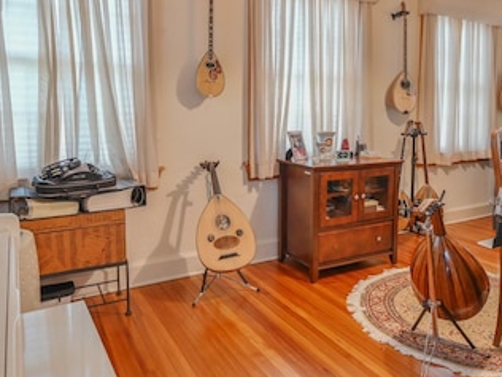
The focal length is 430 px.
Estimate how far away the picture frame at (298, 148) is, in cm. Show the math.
Edge pixels: (295, 130), (301, 163)
Real size ≈ 25.5 cm
Size in pixels = √((301 − 295)² + (163 − 130)²) = 34 px
Distance from the camera = focal length × real size / size in pixels = 430 × 25.5 / 34 = 322.5 cm
